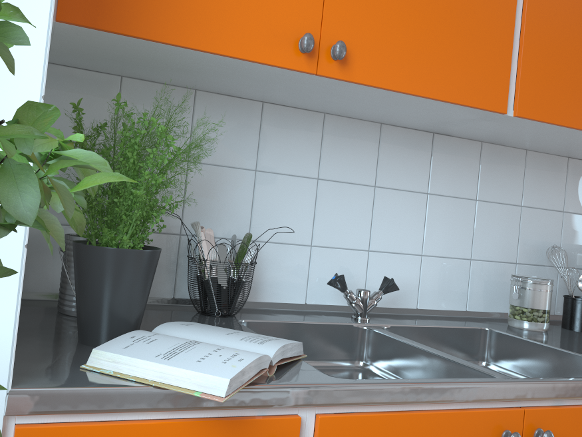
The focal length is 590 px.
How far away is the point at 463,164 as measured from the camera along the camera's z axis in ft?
6.08

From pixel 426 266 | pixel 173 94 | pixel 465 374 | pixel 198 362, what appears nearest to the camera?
pixel 198 362

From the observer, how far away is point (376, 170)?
172cm

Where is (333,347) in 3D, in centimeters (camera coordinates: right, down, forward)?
(11, 32, 148)

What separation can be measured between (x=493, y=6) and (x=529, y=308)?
839 mm

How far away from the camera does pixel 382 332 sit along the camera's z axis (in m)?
1.46

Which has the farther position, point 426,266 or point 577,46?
point 426,266

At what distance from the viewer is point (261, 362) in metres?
0.88

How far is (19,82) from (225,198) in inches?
33.3

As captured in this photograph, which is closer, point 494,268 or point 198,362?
point 198,362

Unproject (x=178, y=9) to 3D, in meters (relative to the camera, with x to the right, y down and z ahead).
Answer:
(-0.21, -0.40, 1.10)

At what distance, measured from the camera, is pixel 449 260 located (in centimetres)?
184

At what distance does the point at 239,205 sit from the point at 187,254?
19 cm

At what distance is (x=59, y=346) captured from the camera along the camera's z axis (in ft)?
3.11

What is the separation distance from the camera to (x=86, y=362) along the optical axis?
87 cm

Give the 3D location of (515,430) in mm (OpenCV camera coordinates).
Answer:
(392, 371, 1068)

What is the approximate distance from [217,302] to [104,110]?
54 centimetres

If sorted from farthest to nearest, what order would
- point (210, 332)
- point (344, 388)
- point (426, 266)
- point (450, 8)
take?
1. point (426, 266)
2. point (450, 8)
3. point (210, 332)
4. point (344, 388)

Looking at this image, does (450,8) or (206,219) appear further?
(206,219)

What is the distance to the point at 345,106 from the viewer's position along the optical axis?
1527 mm

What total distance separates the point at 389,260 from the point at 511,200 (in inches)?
19.4

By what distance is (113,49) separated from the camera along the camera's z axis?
117 centimetres

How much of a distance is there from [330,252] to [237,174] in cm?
35
